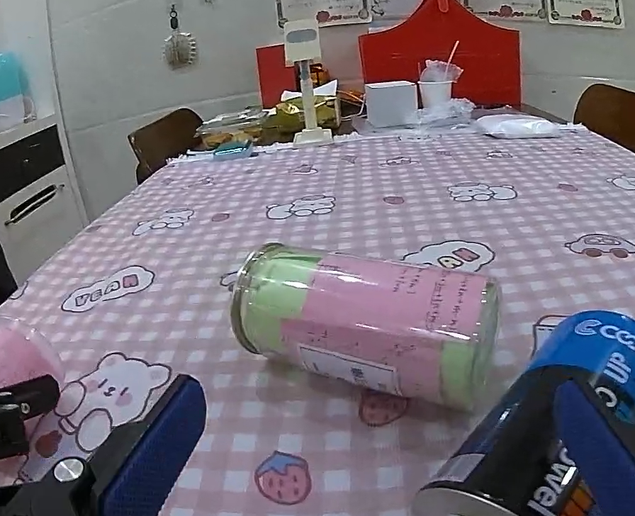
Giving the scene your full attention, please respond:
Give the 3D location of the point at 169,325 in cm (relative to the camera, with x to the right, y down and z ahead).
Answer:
(-11.3, 5.0, 31.6)

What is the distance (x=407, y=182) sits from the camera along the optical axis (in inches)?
20.69

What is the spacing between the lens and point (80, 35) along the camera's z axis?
1.192 metres

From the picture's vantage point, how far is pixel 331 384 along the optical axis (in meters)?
0.239

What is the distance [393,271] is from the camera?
0.207 m

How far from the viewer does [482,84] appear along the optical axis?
3.241 ft

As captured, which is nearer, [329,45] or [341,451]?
[341,451]

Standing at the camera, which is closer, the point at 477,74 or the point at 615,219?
the point at 615,219

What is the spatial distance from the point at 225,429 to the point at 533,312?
206mm

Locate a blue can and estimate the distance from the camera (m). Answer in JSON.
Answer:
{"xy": [551, 453], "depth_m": 0.104}

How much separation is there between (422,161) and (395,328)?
46.1 cm

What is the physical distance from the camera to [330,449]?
7.77 inches

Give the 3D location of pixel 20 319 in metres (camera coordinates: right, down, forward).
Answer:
(-0.294, 0.058, 0.355)

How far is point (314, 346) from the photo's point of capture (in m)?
0.211

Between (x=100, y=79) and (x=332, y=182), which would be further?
(x=100, y=79)

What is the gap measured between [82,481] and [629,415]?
15.6 centimetres

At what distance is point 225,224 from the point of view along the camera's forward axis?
482mm

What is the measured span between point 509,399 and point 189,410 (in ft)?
0.350
